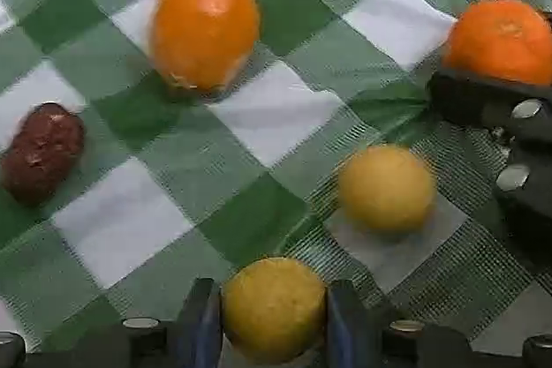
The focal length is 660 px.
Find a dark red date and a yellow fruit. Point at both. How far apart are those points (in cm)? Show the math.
Dark red date: pixel (42, 152), depth ≈ 18.6 cm
Yellow fruit: pixel (275, 311), depth ≈ 13.6 cm
Difference across the image ≈ 7.6 cm
Depth difference = 18.6 - 13.6 = 5.0 cm
Total distance = √(difference across the image² + depth difference²) = √(7.6² + 5.0²) = 9.1 cm
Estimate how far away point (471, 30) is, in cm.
18.9
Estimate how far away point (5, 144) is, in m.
0.203
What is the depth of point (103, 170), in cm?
19.6
